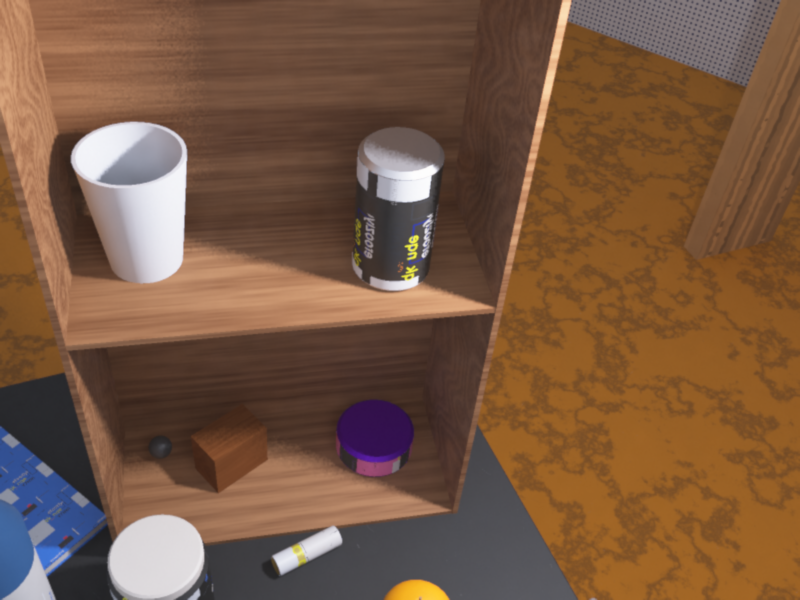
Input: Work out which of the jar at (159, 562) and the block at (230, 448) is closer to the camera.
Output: jar
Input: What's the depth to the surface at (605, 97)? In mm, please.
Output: 2936
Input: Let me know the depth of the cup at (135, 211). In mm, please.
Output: 671
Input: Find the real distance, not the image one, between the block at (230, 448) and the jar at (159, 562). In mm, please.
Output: 161
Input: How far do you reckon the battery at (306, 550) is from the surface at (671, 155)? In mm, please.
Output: 2156
